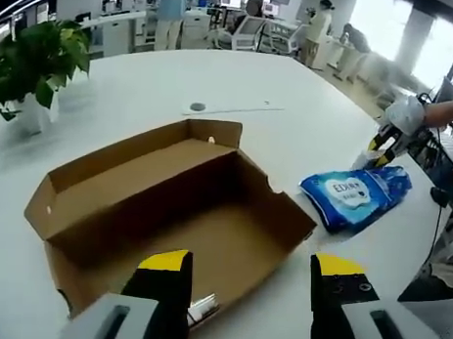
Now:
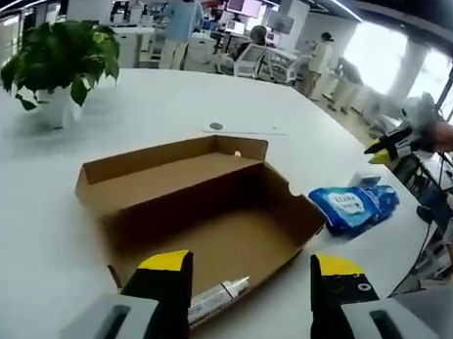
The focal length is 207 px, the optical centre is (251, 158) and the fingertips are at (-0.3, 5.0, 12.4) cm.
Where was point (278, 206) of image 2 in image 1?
[259, 205]
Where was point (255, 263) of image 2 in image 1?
[239, 271]
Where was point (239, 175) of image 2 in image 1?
[212, 166]
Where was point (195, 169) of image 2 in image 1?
[166, 161]
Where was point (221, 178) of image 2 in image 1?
[193, 171]
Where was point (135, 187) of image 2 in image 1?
[104, 188]
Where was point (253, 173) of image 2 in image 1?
[228, 163]
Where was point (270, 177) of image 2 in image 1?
[246, 168]
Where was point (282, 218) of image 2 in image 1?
[265, 219]
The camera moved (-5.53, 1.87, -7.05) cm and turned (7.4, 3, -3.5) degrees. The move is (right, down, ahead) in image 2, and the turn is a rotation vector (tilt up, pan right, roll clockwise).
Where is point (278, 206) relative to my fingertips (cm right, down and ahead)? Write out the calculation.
In image 1: (259, 205)
Lens distortion: small
With the camera's turn undone = (259, 205) rotated by (-7.4, -3, 3.5) degrees = (244, 234)
Parallax in x = 244 - 278 = -34 px
Pixels from centre = 244 - 251 = -7 px
Depth = (focal length * move right - pixels from centre * move ahead) / parallax = (207 * (-5.53) - (-7) * (-7.05)) / (-34) = (-1144.71 - 49.35) / (-34) = -1194.06 / (-34) = 35.1 cm
Right of the camera ~ 4.7 cm
Down from the camera ~ 8.3 cm
Offset = (right, down, depth) - fingertips = (4.7, 8.3, 35.1) - (-0.3, 5.0, 12.4) = (5.0, 3.3, 22.7) cm
Between the fingers? no
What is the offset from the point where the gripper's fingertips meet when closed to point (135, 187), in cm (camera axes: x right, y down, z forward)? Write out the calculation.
In image 1: (104, 188)
Lens distortion: too large to triangulate
Depth by eye ~ 27.0 cm
Right of the camera ~ -17.2 cm
Down from the camera ~ 4.2 cm
Offset = (right, down, depth) - fingertips = (-17.2, 4.2, 27.0) - (-0.3, 5.0, 12.4) = (-16.9, -0.8, 14.6) cm
Between the fingers? no
